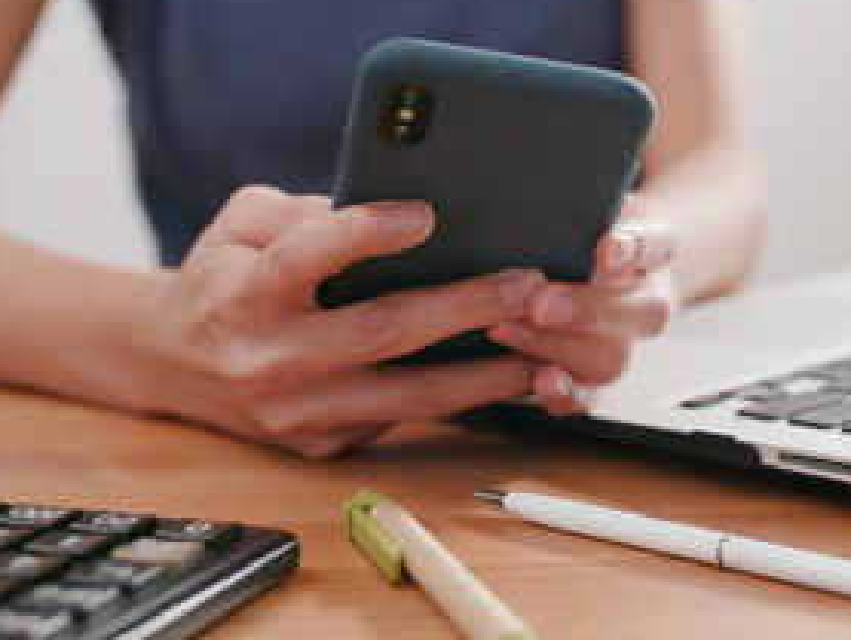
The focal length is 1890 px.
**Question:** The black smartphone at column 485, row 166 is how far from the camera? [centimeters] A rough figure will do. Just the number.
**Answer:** 48

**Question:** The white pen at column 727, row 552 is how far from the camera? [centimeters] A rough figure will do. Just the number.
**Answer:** 45

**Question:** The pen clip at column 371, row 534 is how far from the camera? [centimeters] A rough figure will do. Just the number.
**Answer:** 46

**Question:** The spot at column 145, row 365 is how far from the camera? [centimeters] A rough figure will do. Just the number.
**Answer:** 59

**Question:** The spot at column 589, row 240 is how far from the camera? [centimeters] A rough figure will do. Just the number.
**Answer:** 53

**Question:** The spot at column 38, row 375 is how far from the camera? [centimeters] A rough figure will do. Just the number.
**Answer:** 63

